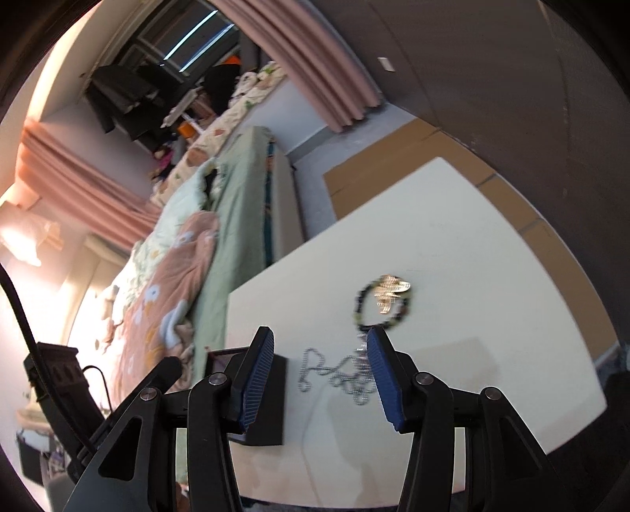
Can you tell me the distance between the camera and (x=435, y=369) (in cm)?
18.2

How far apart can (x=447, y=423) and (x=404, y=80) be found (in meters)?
1.299

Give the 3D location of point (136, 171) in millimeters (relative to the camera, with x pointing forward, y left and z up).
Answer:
(1687, 1750, 958)

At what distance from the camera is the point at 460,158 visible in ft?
2.579

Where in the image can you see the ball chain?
[335, 374]

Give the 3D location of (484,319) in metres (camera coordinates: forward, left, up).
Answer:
(0.173, -0.144, -0.042)

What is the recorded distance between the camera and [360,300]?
26.8 centimetres

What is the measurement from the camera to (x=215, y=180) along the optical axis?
0.907 meters

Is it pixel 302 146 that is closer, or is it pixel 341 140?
pixel 341 140

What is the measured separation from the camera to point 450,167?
26.5cm

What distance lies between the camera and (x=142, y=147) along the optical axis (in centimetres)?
186.8

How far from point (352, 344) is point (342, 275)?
0.090 meters

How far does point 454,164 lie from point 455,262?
823 mm

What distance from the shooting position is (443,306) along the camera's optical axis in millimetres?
205

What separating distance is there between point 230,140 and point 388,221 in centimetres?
159.9

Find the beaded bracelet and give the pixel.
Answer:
[384, 301]

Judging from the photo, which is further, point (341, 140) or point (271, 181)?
point (341, 140)

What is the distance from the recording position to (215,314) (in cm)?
46.0

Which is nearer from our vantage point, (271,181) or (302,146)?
(271,181)

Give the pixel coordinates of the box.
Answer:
(264, 398)
